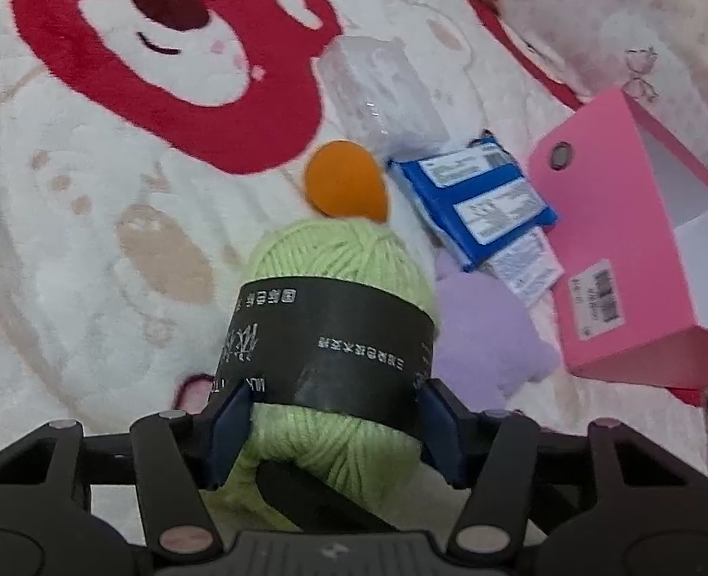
**Question:** Checking: how far is the surface at (297, 378) from the green yarn ball @ (336, 292)?
[A] 1.8 cm
[B] 2.9 cm
**Answer:** B

**Question:** Quick one: the green yarn ball @ (336, 292) or the surface at (237, 182), which is farther out from the camera?
[A] the green yarn ball @ (336, 292)
[B] the surface at (237, 182)
**Answer:** B

**Question:** In terms of distance from the camera, does the surface at (640, 188) exceed the surface at (500, 45)?
[A] Yes
[B] No
**Answer:** B

